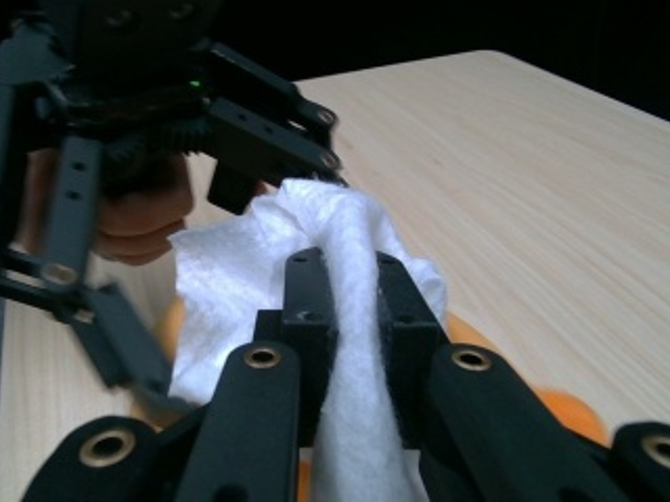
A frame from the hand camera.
From the lens, the wipe located at column 344, row 272 is about 93 mm away.
The offset in depth of the spot at column 551, row 183 relative to the spot at column 426, row 383 is 315 mm.
Compared with the spot at column 606, row 283, the spot at column 457, row 67 is farther from the lens by 291 mm.
The camera sees the spot at column 172, row 93 at a depth of 150 mm.
For the spot at column 377, row 130 versus the spot at column 507, row 287, closer to the camera is the spot at column 507, row 287.
The Euclidean distance from the spot at column 457, row 67 to the wipe located at column 344, row 272 measures 572 mm.
